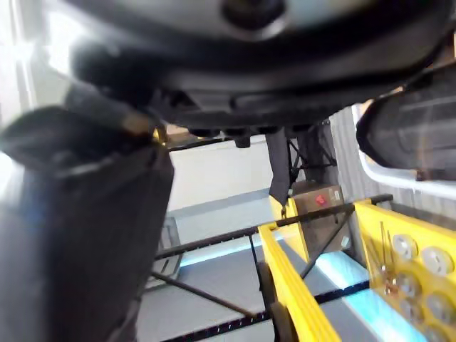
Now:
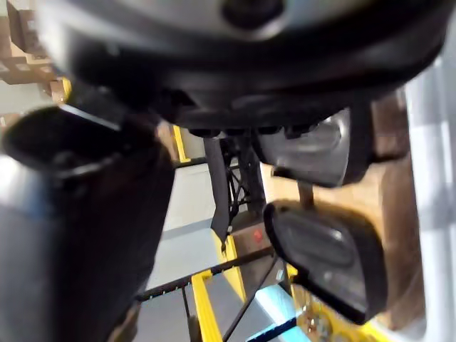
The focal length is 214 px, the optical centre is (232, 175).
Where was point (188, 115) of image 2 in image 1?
on the gripper
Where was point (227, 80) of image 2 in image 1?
on the gripper
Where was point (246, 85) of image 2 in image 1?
on the gripper
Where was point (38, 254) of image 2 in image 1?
on the gripper
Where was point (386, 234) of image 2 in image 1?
out of view
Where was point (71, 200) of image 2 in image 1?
on the gripper
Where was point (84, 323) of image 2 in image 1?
on the gripper
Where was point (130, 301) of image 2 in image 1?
on the gripper
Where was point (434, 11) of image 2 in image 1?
on the gripper
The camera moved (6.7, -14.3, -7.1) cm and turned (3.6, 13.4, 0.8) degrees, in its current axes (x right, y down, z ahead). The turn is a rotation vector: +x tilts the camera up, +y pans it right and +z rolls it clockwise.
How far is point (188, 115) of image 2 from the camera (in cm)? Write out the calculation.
Match in image 1: it moves with the camera, so can't triangulate
Depth by eye ~ 6.8 cm
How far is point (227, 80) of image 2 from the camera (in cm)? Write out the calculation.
Match in image 1: it moves with the camera, so can't triangulate
Depth by eye ~ 5.2 cm
